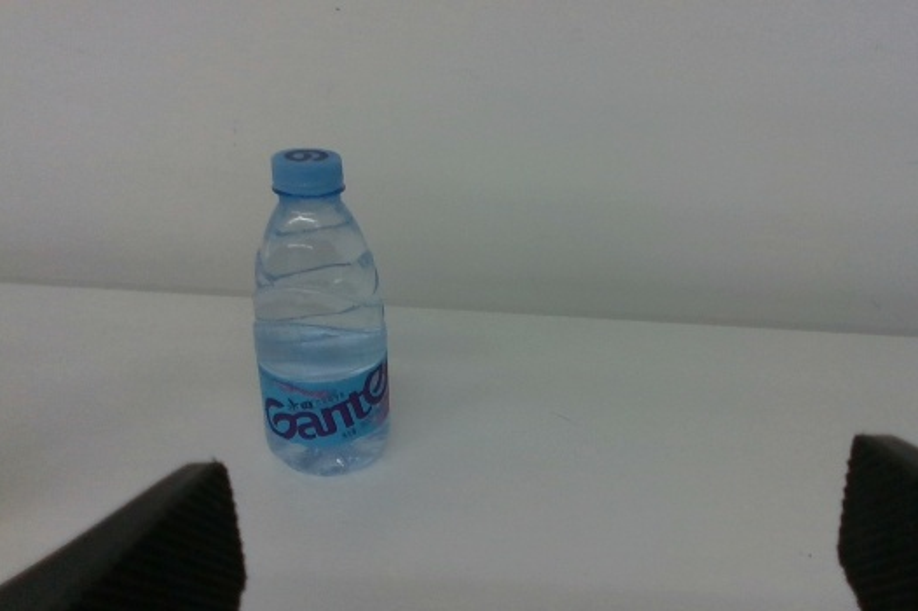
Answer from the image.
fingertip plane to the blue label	26 cm
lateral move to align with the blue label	10 cm to the left
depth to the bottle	39 cm
